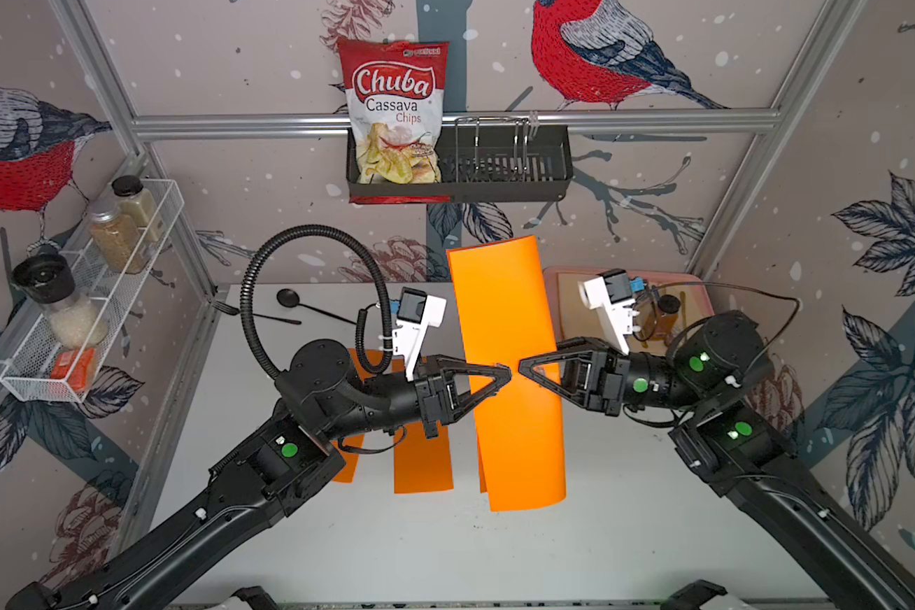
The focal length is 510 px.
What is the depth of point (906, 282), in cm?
72.1
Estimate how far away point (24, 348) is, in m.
0.667
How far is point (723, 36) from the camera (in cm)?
86.0
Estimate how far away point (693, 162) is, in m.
1.067
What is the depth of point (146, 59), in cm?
89.6
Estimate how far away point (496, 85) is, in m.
0.935
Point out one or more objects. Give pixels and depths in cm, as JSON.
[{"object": "black fork", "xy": [227, 308], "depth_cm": 120.0}, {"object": "small amber bottle", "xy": [668, 305], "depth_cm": 107.7}, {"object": "red cassava chips bag", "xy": [395, 91], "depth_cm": 83.0}, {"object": "black lid rice jar", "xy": [46, 278], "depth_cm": 65.0}, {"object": "black spoon", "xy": [287, 298], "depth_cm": 118.9}, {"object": "tan spice jar", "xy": [135, 200], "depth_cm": 81.5}]
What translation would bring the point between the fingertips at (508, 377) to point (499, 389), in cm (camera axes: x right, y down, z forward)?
-0.9, 1.3, 0.3
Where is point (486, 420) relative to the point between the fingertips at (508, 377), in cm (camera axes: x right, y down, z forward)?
-2.2, 4.8, 1.1
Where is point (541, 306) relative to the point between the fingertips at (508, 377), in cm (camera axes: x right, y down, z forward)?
3.2, -7.6, -1.8
